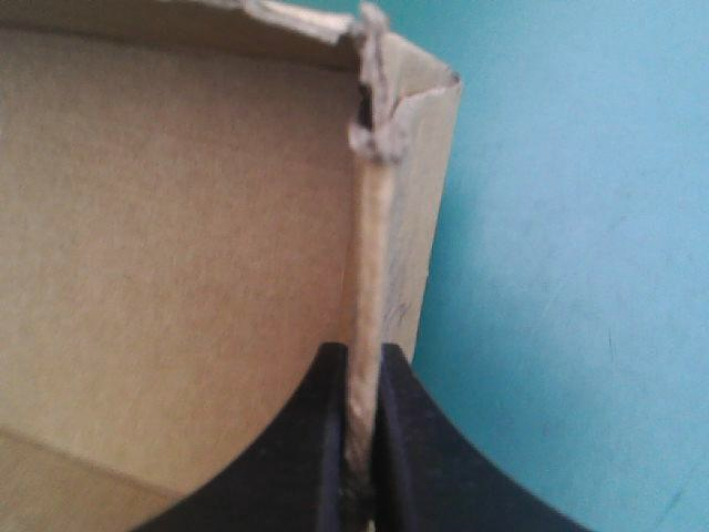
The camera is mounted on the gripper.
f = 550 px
- From the camera's point of view, is the point at (675, 62) or the point at (455, 431) farther away?
- the point at (675, 62)
- At what distance from the camera does the point at (550, 17) appear?
- 227 millimeters
- I'd like the distance from the camera to the point at (616, 266).
- 210 millimeters
- i need the depth for the point at (310, 437)
- 81 millimeters
- The point at (550, 17) to the point at (616, 266), how far?
- 105 millimeters
- Estimate how far from the lens the point at (547, 365) is.
- 210 millimeters
- Estimate depth: the point at (559, 273).
- 214 millimeters
